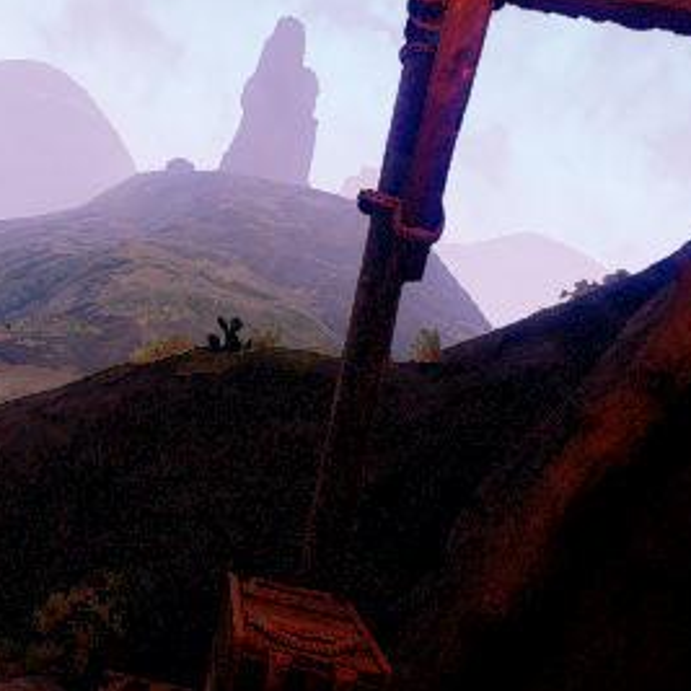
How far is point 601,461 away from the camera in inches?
173

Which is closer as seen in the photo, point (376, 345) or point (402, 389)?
point (376, 345)

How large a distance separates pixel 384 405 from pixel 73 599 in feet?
9.63

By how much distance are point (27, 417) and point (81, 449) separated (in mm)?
816

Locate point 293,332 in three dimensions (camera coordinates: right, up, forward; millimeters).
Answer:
(-3377, 1081, 51193)

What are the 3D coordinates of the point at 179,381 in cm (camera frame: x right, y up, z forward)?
(-160, -30, 789)

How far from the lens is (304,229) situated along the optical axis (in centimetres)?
7892

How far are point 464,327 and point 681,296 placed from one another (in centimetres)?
7340

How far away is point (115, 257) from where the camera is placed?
56003 mm

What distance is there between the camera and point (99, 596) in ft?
19.5

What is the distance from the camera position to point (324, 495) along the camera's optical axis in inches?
184

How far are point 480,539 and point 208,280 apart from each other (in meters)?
53.6

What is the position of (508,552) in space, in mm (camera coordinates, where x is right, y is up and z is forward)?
(789, -993, 4454)

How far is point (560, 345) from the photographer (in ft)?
25.2

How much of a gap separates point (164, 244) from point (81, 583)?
199 ft

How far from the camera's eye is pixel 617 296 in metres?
7.90

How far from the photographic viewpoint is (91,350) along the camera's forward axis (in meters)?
37.5

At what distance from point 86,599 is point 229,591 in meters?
2.15

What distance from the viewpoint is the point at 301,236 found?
254 feet
